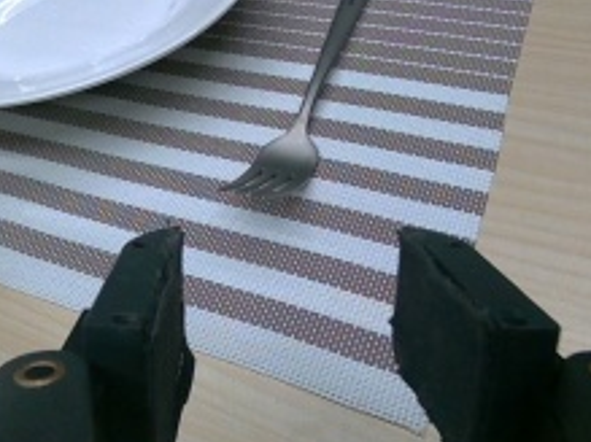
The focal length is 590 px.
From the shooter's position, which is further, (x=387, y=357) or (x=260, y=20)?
(x=260, y=20)

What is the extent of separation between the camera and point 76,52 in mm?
284

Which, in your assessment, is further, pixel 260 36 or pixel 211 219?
pixel 260 36

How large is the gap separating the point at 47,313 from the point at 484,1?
9.83 inches

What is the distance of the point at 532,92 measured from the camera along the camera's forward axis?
254 millimetres

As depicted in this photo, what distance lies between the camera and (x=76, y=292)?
200mm

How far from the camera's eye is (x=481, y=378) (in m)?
0.074

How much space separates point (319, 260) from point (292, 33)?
138 millimetres

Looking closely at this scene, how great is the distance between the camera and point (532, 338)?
0.072 metres

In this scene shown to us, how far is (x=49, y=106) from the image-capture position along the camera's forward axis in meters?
0.269

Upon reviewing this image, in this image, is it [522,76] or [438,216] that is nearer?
[438,216]

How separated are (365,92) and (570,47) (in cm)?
9.4

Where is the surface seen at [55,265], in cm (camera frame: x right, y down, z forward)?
(-8.8, 1.6, 20.8)

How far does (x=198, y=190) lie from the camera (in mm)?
228

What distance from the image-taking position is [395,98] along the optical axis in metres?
0.256

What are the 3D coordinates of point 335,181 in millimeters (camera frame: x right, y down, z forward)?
(15, -15, 227)

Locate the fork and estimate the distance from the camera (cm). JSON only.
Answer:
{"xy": [317, 74], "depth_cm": 26.2}

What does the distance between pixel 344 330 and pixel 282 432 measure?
0.125ft
